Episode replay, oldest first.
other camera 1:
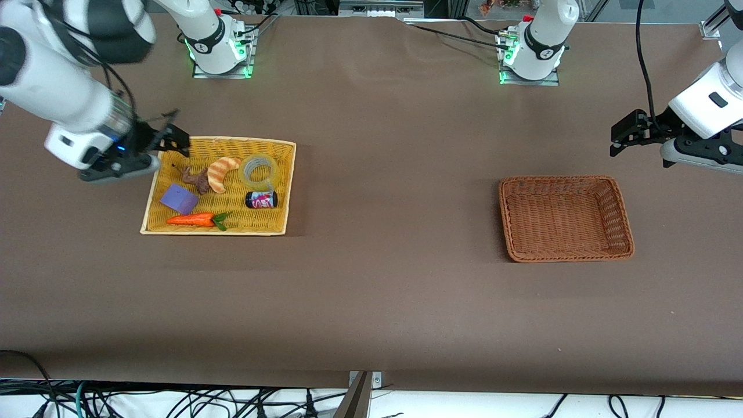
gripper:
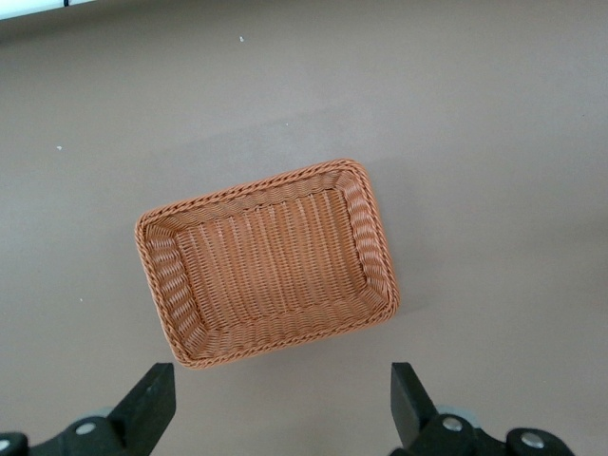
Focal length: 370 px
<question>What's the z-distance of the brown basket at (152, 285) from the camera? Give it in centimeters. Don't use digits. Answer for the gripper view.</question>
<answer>Fifty-three centimetres</answer>
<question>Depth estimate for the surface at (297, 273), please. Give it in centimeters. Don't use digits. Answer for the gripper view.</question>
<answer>Fifty-eight centimetres</answer>
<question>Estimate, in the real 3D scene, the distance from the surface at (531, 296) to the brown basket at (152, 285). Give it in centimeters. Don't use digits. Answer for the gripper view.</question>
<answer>Fifty-nine centimetres</answer>
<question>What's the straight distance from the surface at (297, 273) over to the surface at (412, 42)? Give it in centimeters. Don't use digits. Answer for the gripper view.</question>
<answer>Thirty-nine centimetres</answer>
